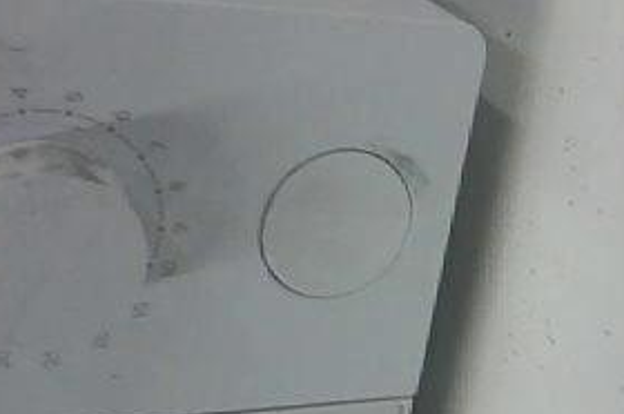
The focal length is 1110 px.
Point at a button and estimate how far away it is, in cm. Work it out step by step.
Location: (337, 223)
Edges: (261, 222), (411, 222)
Span in the image = 411 − 261 = 150 px
Real span ≈ 3.4 cm
Distance from the camera = focal length × real span / span in the image = 1110 × 3.4 / 150 = 25.2 cm
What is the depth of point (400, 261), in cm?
24.9
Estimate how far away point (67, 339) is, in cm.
21.0
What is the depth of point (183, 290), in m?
0.231
